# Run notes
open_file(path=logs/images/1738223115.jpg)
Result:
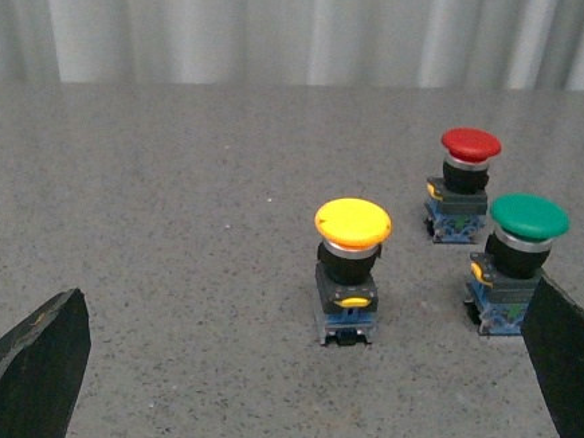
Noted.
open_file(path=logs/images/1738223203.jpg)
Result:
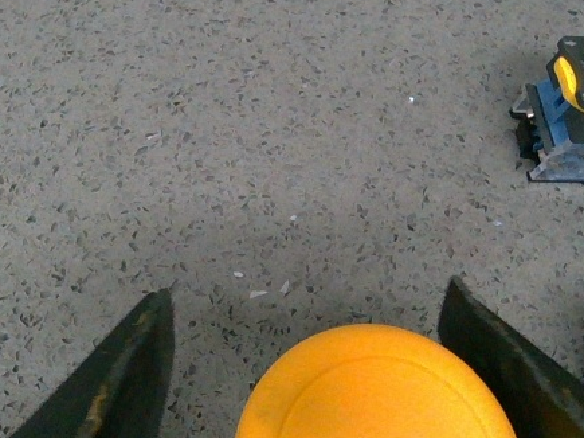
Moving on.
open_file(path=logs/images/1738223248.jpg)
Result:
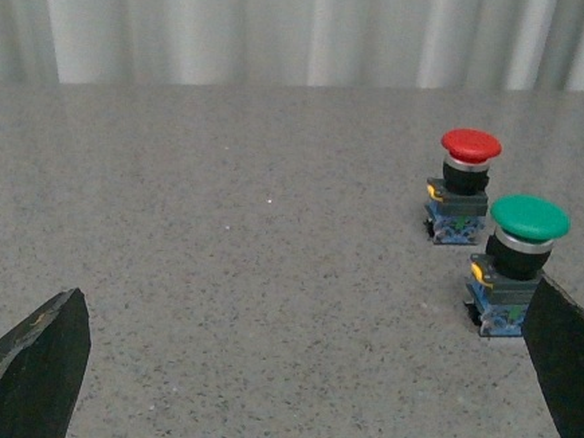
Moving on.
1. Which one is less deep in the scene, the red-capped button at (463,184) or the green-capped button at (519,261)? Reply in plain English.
I'd say the green-capped button.
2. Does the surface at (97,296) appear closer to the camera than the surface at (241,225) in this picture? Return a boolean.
true
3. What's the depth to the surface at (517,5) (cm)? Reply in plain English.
Close to 66.2 cm.
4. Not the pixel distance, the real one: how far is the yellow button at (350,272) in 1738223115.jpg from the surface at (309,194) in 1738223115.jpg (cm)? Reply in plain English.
That's roughly 17.1 cm.
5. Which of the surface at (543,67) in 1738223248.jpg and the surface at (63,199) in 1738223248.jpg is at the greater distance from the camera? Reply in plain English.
Looks like the surface at (543,67) in 1738223248.jpg.
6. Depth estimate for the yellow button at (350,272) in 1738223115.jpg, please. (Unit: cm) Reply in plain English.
The yellow button at (350,272) in 1738223115.jpg sits about 28.1 cm away.
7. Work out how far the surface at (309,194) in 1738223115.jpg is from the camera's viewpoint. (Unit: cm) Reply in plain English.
Estimated at 44.4 cm.
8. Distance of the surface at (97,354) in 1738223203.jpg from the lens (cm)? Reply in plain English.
Roughly 7.8 cm from the viewpoint.
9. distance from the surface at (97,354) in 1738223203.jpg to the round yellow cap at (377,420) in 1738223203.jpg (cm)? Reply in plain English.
Somewhere around 4.1 cm.
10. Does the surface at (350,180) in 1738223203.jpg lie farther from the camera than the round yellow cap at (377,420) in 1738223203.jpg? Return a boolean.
true
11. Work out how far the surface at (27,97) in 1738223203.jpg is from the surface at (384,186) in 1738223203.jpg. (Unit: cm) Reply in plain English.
I get 12.2 cm.
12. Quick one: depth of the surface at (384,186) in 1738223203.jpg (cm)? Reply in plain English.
Approximately 17.3 cm.
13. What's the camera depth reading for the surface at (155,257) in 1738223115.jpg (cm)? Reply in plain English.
It's roughly 36.2 cm from the lens.
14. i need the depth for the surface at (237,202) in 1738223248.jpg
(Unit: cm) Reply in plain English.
The surface at (237,202) in 1738223248.jpg sits about 42.6 cm away.
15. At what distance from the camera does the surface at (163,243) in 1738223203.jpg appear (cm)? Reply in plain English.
Roughly 15.6 cm from the viewpoint.
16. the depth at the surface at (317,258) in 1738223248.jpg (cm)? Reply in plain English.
Roughly 37.0 cm from the viewpoint.
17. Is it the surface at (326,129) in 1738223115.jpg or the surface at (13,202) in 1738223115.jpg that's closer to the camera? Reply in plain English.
It's the surface at (13,202) in 1738223115.jpg.
